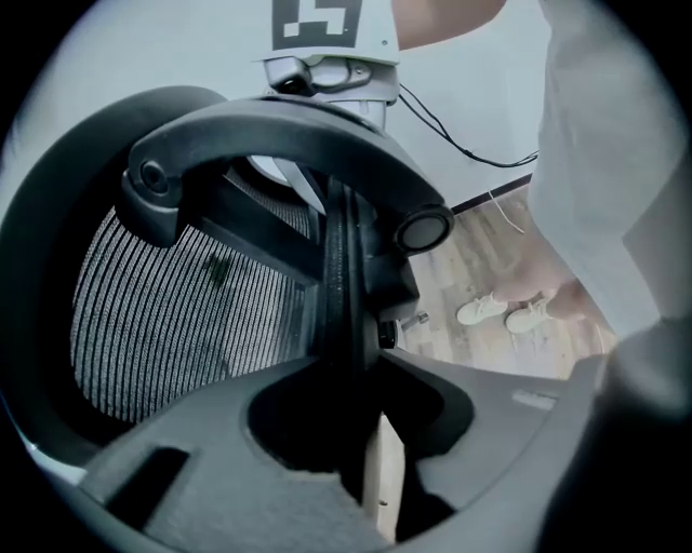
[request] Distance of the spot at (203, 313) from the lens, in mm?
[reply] Its depth is about 183 millimeters.
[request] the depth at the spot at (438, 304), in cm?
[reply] Looks like 98.2 centimeters.
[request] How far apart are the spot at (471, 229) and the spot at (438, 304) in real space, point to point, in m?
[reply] roughly 0.592 meters
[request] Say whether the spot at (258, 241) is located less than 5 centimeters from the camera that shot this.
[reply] no
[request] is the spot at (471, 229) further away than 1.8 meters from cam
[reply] no
